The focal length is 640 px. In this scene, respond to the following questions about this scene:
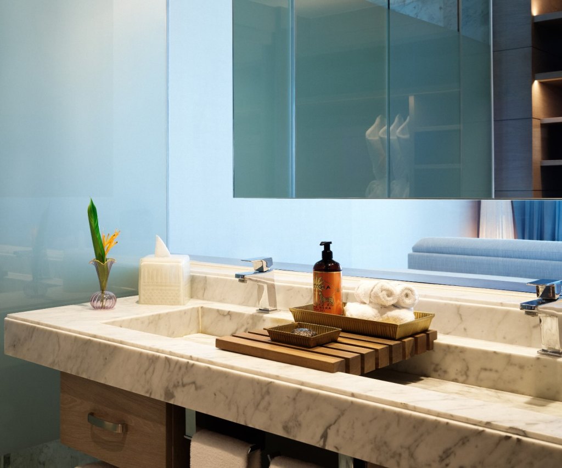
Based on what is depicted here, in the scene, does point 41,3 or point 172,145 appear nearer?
point 41,3

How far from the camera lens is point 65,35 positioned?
205 centimetres

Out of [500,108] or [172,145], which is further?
[172,145]

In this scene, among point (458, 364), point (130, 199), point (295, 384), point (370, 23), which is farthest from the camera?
point (130, 199)

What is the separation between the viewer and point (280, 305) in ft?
6.27

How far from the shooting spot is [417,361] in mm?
1539

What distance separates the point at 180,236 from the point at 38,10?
2.96ft

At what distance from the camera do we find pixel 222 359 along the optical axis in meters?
1.35

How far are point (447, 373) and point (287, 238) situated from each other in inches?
31.2

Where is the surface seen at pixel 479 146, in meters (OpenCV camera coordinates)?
(0.48, -0.21, 1.56)

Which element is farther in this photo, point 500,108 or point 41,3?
point 41,3

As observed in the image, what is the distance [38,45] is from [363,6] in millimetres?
993

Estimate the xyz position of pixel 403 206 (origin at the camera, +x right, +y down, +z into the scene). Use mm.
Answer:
(340, -77, 1779)

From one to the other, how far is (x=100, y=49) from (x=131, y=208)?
1.79ft

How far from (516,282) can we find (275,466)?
0.75 metres

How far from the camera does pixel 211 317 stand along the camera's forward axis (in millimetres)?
1991

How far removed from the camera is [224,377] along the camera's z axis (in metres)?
1.30

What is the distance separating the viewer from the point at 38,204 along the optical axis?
2.00 meters

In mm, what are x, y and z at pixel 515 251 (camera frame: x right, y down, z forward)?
(574, 42, 1576)

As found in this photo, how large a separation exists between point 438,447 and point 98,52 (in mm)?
1704

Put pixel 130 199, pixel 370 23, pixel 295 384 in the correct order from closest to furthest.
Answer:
pixel 295 384 < pixel 370 23 < pixel 130 199

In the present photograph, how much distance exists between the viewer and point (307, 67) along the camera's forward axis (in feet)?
6.54

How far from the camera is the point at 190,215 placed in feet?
7.87
